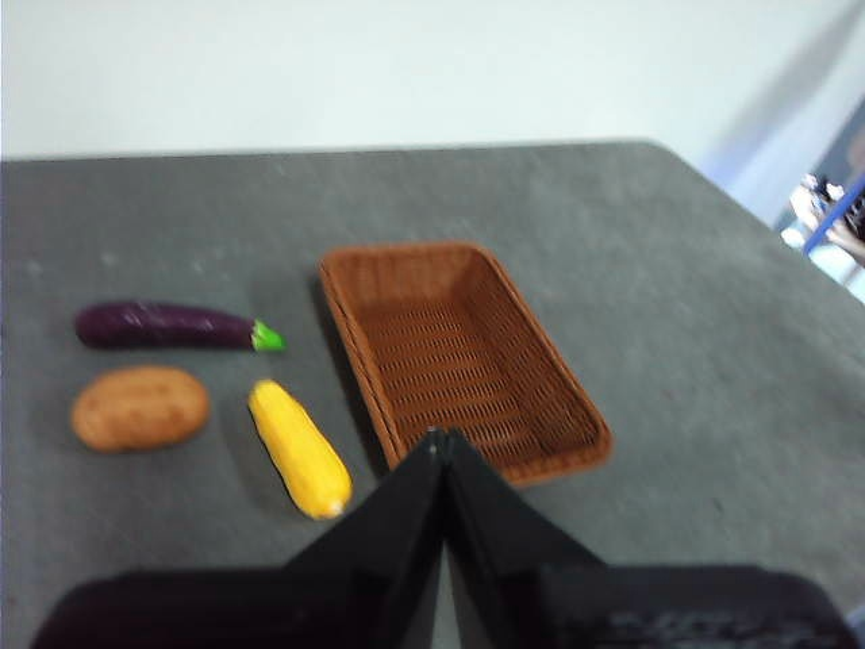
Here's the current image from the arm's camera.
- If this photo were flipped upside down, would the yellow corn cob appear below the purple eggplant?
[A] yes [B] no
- B
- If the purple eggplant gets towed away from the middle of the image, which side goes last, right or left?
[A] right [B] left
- A
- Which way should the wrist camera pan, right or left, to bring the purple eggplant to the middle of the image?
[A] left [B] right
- A
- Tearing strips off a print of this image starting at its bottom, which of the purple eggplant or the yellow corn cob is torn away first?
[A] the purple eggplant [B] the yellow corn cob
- B
